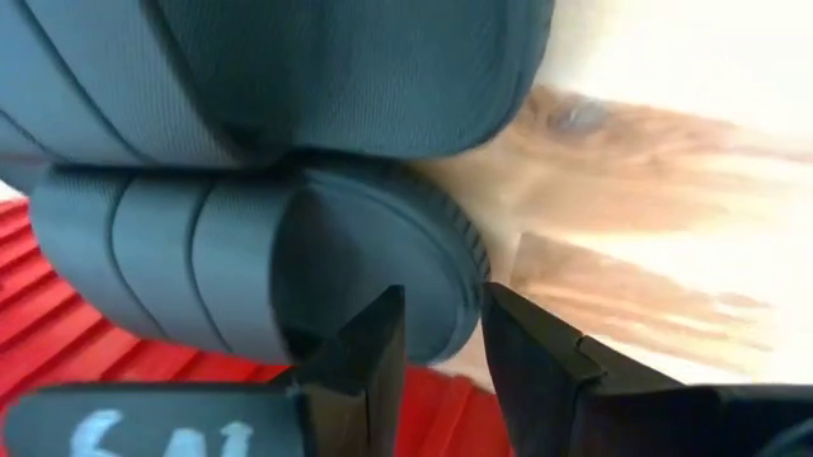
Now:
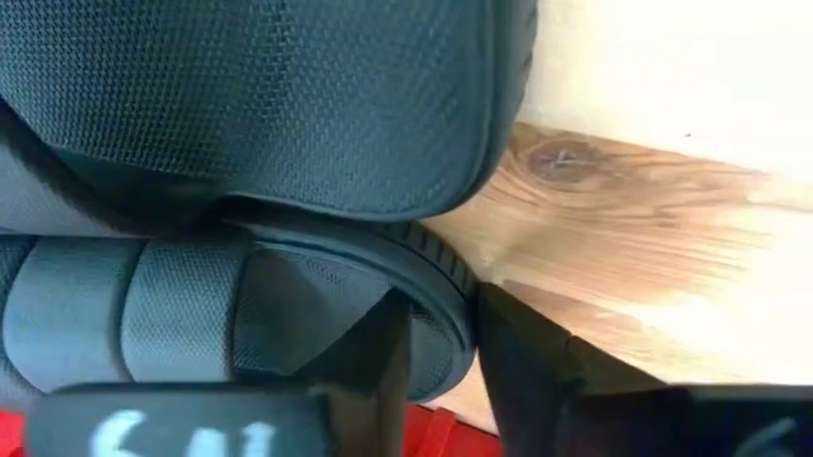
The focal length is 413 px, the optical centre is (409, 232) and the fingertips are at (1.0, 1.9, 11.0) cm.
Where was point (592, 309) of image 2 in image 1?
[592, 255]
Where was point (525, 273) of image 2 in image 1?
[536, 219]
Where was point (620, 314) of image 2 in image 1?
[618, 260]
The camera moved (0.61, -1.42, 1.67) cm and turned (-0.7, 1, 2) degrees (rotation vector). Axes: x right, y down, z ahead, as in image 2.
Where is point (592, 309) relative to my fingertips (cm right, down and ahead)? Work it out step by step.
Same point in image 1: (592, 255)
Lens distortion: small
Corrected for the turn = (592, 255) rotated by (0.7, -1, -2) degrees = (584, 244)
Disparity in y = 244 - 309 = -65 px
Pixels from centre = 244 - 232 = 12 px
Depth = (focal length * move down - pixels from centre * move ahead) / disparity = (413 * (-1.42) - 12 * 1.67) / (-65) = (-586.46 - 20.04) / (-65) = -606.5 / (-65) = 9.3 cm
Right of the camera = (x - centre x) * depth / focal length = (592 - 409) * 9.3 / 413 = 4.1 cm
Down from the camera = (y - centre y) * depth / focal length = (309 - 232) * 9.3 / 413 = 1.7 cm
Offset = (right, down, depth) - fingertips = (4.1, 1.7, 9.3) - (1.0, 1.9, 11.0) = (3.1, -0.2, -1.7) cm
Is that point where the fingertips would close? maybe
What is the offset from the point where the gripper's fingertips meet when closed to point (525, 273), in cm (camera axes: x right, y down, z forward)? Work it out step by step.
Same point in image 1: (536, 219)
Lens distortion: small
Corrected for the turn = (536, 219) rotated by (0.7, -1, -2) degrees = (528, 210)
Disparity in y = 210 - 273 = -63 px
Pixels from centre = 210 - 232 = -22 px
Depth = (focal length * move down - pixels from centre * move ahead) / disparity = (413 * (-1.42) - (-22) * 1.67) / (-63) = (-586.46 - (-36.74)) / (-63) = -549.72 / (-63) = 8.7 cm
Right of the camera = (x - centre x) * depth / focal length = (525 - 409) * 8.7 / 413 = 2.4 cm
Down from the camera = (y - centre y) * depth / focal length = (273 - 232) * 8.7 / 413 = 0.9 cm
Offset = (right, down, depth) - fingertips = (2.4, 0.9, 8.7) - (1.0, 1.9, 11.0) = (1.4, -1.0, -2.3) cm
Is that point where the fingertips would close? maybe
